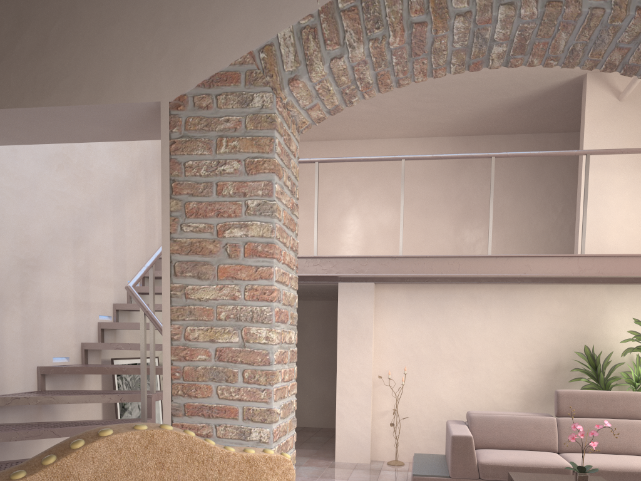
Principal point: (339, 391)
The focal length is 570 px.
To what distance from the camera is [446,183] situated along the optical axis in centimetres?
798

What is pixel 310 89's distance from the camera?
2.16 meters

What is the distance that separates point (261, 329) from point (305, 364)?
22.8 ft

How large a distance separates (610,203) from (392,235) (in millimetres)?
2972

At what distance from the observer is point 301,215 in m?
8.32

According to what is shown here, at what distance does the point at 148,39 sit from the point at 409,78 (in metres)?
1.03

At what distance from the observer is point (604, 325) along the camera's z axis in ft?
20.1

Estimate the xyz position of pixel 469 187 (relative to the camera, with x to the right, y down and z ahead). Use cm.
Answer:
(182, -286, 794)

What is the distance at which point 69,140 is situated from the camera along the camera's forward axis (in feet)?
8.46

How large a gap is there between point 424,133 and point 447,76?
1673 mm

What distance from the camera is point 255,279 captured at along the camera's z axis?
84.5 inches

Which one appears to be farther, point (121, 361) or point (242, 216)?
point (121, 361)

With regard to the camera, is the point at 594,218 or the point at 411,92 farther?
the point at 411,92

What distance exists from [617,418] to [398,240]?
413 centimetres

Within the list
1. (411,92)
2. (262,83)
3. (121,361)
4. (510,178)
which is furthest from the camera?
(510,178)

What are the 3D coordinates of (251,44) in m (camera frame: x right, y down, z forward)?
(-0.32, -1.27, 2.07)

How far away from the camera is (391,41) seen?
202cm

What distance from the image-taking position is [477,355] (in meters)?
6.33

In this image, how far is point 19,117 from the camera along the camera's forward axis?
232 centimetres

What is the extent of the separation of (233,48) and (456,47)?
836mm

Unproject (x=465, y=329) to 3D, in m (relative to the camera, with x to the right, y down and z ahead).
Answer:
(1.40, -0.70, 6.33)

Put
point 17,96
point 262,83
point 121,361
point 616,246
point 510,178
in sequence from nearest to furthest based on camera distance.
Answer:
point 262,83 < point 17,96 < point 121,361 < point 616,246 < point 510,178

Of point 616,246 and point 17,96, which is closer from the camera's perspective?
point 17,96
